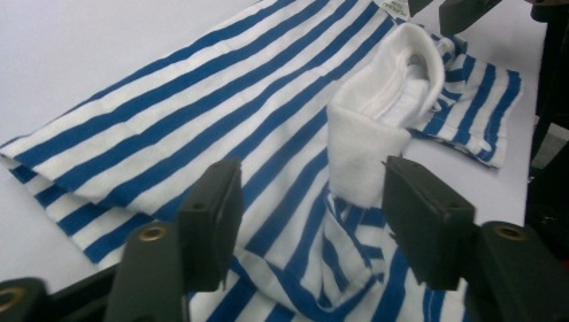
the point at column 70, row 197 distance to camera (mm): 135
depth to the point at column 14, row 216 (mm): 128
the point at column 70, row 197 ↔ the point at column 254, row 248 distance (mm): 89
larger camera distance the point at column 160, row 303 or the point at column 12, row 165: point at column 12, row 165
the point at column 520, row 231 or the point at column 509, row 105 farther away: point at column 509, row 105
